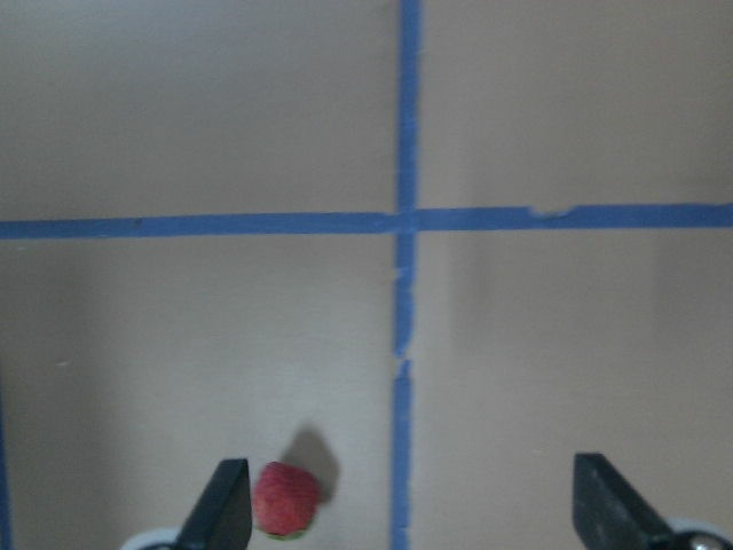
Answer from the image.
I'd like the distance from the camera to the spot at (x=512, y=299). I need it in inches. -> 9.2 in.
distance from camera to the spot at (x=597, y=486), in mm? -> 131 mm.
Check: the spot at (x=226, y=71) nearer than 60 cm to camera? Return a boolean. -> True
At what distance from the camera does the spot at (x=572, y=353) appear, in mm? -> 231 mm.
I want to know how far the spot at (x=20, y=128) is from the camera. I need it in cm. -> 27.8 cm.
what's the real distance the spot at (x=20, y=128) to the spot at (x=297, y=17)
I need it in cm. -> 16.0 cm.
